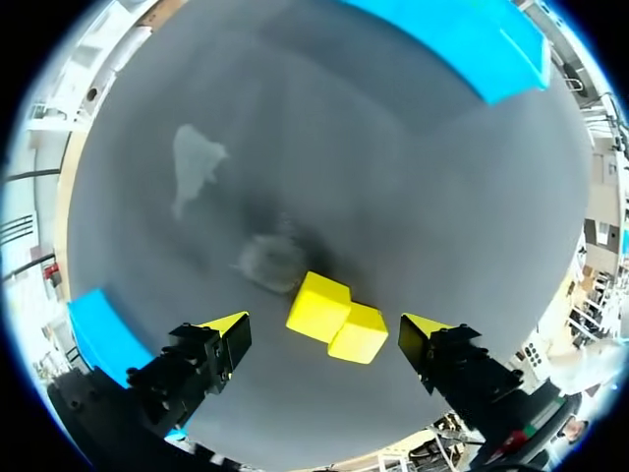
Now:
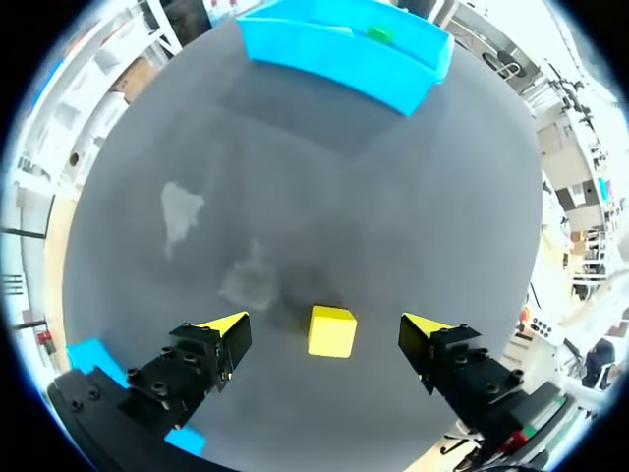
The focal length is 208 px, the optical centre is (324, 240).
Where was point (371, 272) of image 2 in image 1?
[407, 275]
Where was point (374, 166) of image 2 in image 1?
[442, 154]
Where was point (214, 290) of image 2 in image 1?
[227, 261]
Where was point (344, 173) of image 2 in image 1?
[407, 153]
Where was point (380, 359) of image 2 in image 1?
[388, 359]
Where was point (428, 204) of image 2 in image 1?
[484, 213]
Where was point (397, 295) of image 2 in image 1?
[425, 303]
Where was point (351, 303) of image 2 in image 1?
[377, 302]
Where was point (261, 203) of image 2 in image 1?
[299, 168]
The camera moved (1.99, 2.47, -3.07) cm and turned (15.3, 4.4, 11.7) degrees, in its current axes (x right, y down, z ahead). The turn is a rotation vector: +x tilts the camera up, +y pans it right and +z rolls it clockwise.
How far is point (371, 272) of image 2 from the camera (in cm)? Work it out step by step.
In image 1: (407, 275)
Lens distortion: too large to triangulate
Estimated depth ~ 16.9 cm
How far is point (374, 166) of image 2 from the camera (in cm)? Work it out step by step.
In image 1: (442, 154)
Lens distortion: too large to triangulate
Estimated depth ~ 17.8 cm
